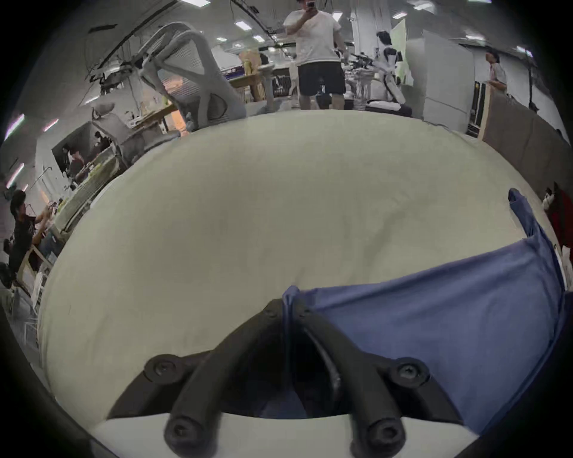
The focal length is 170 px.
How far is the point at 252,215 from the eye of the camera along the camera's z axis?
18.9 cm

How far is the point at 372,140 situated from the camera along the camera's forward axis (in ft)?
1.03

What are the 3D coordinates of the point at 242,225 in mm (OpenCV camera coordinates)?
(-49, -5, 180)

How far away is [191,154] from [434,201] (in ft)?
1.81

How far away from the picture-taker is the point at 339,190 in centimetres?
20.1

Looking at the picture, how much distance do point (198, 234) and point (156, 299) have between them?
0.288ft

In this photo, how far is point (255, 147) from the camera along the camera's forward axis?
339mm

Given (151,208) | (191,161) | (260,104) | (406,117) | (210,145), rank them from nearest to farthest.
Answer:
1. (151,208)
2. (191,161)
3. (210,145)
4. (406,117)
5. (260,104)

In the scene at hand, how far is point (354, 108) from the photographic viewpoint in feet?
8.29

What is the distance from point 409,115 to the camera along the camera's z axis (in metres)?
1.67

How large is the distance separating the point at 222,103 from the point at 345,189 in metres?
0.81

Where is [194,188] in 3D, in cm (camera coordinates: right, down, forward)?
(-15.8, -7.0, 25.7)

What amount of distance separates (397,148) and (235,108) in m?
0.76

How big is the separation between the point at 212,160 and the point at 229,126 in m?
0.36

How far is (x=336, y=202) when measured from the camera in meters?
0.19

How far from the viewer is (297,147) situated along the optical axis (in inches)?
12.14

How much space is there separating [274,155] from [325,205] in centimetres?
16.4

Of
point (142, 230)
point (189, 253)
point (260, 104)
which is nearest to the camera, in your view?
point (189, 253)

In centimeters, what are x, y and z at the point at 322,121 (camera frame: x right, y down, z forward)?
(10.6, -33.0, 44.3)

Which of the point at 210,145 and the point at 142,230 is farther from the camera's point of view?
the point at 210,145

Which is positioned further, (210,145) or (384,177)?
(210,145)

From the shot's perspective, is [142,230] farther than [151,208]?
No

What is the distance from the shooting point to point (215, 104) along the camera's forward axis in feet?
2.06
